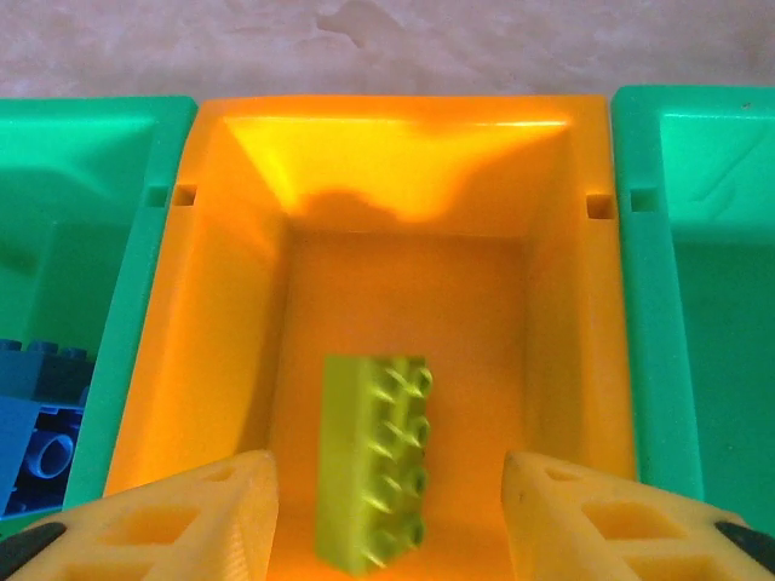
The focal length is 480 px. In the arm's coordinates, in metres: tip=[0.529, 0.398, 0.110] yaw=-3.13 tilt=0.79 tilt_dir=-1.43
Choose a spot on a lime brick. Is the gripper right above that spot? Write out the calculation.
Lime brick: pixel (371, 460)
Where the gripper would land: (412, 469)
Error right in the image ≈ -0.011 m
Error up in the image ≈ 0.002 m
Image right, in the arm's axes = (cos(yaw), sin(yaw)) = (cos(-3.13), sin(-3.13)) = (-1.000, -0.012)
Image up, in the arm's axes = (-sin(yaw), cos(yaw)) = (0.012, -1.000)
Move = error right × image right + error up × image up = -0.011 × (-1.000, -0.012) + 0.002 × (0.012, -1.000) = (0.011, -0.002) m
Target = tip + move = (0.529, 0.398) + (0.011, -0.002) = (0.540, 0.396) m
Length of the move = √(0.011² + (-0.002)²) = 0.011 m
Lined up (within 0.02 m)? 0.011 < 0.02, so yes
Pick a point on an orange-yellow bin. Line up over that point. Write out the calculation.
Orange-yellow bin: pixel (218, 241)
Where the gripper would land: (412, 469)
Error right in the image ≈ -0.054 m
Error up in the image ≈ 0.065 m
Image right, in the arm's axes = (cos(yaw), sin(yaw)) = (cos(-3.13), sin(-3.13)) = (-1.000, -0.012)
Image up, in the arm's axes = (-sin(yaw), cos(yaw)) = (0.012, -1.000)
Move = error right × image right + error up × image up = -0.054 × (-1.000, -0.012) + 0.065 × (0.012, -1.000) = (0.055, -0.064) m
Target = tip + move = (0.529, 0.398) + (0.055, -0.064) = (0.584, 0.334) m
Length of the move = √(0.055² + (-0.064)²) = 0.084 m
Lined up before moving (within 0.02 m)? 0.084 ≥ 0.02, so no
